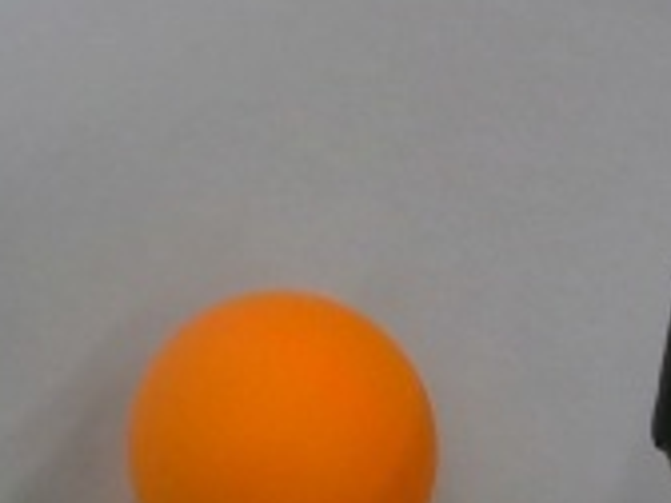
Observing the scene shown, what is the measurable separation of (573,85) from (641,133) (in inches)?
0.76

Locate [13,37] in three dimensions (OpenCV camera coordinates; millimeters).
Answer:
(-72, -48, 185)

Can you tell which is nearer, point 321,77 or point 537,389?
point 537,389

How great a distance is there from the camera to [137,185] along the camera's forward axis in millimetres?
166

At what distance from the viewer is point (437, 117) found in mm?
198

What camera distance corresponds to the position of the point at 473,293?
0.552ft

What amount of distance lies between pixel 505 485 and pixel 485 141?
0.266 ft

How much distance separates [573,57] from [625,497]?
0.382ft

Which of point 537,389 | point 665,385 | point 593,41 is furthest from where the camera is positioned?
point 593,41

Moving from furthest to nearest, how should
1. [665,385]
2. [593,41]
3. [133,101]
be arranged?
1. [593,41]
2. [133,101]
3. [665,385]

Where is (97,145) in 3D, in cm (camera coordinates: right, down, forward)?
(-4.8, -2.1, 17.0)

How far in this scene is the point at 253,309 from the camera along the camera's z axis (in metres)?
0.112

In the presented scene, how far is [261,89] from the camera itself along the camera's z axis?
19.2 cm

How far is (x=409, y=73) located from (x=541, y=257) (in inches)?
2.21

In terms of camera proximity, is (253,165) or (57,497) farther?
(253,165)

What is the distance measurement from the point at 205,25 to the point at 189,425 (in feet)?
0.406

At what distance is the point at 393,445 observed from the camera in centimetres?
10.6

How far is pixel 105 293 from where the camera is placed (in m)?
0.148

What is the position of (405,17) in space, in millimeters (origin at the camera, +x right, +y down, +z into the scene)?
(16, -58, 220)

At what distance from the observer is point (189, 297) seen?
0.499ft

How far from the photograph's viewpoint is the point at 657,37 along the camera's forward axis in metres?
0.238

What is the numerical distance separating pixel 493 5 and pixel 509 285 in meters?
0.092
